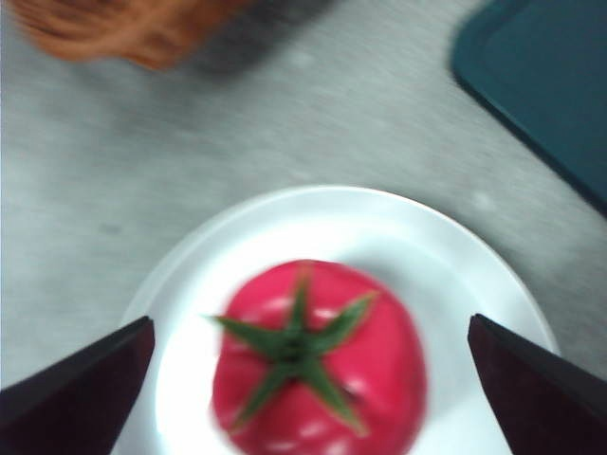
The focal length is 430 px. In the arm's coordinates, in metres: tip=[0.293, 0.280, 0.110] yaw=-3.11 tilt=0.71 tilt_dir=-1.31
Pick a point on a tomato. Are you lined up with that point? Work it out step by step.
Tomato: at (318, 360)
Spot straight below the gripper: (320, 331)
Gap right in the image: about 0.000 m
Gap up in the image: about -0.008 m
Image right, in the arm's axes = (cos(yaw), sin(yaw)) = (cos(-3.11), sin(-3.11)) = (-1.000, -0.032)
Image up, in the arm's axes = (-sin(yaw), cos(yaw)) = (0.032, -1.000)
Move = gap right * image right + gap up * image up = 0.000 * (-1.000, -0.032) + (-0.008) * (0.032, -1.000) = (0.000, 0.008) m
Target = tip + move = (0.293, 0.280) + (0.000, 0.008) = (0.293, 0.288) m
Length of the move = sqrt(0.000^2 + 0.008^2) = 0.008 m
Lined up (within 0.02 m)? 0.008 < 0.02, so yes
